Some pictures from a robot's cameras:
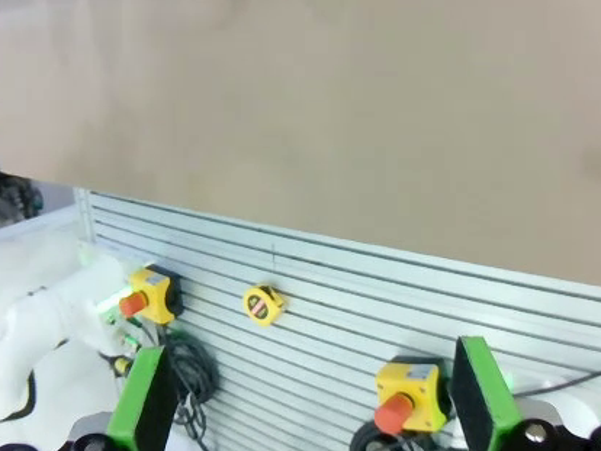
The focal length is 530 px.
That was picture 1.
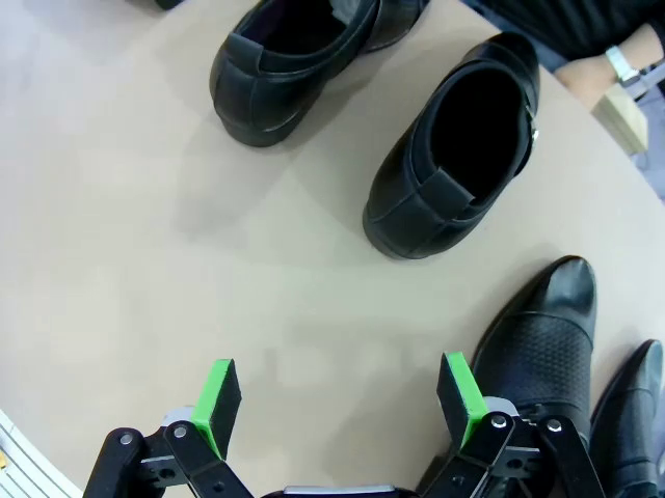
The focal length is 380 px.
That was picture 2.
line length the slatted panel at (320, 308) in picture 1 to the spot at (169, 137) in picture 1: 12.3 in.
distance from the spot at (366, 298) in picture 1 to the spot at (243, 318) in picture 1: 9.6 in.
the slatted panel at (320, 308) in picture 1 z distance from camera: 28.7 in.
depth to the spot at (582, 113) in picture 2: 13.2 in.
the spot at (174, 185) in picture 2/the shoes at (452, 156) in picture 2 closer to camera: The shoes at (452, 156) in picture 2.
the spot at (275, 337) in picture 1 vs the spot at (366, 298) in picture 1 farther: The spot at (275, 337) in picture 1.
